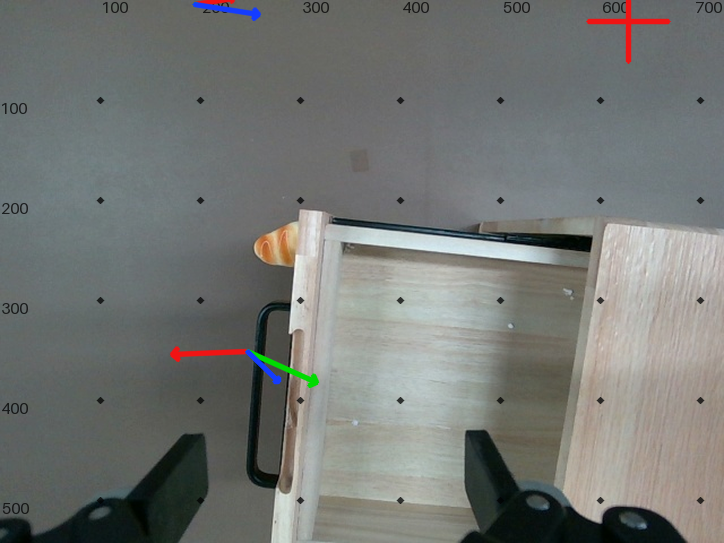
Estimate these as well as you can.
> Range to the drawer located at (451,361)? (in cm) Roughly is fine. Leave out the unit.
43
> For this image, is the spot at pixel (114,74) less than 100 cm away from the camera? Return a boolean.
true
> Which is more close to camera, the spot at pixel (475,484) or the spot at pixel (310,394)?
spot at pixel (475,484)
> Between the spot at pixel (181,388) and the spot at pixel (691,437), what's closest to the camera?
spot at pixel (691,437)
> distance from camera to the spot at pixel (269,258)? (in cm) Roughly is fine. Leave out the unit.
60
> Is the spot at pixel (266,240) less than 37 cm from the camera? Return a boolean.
false
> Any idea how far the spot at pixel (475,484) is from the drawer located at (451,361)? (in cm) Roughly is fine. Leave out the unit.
30
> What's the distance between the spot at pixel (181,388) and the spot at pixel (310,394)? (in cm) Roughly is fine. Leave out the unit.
38
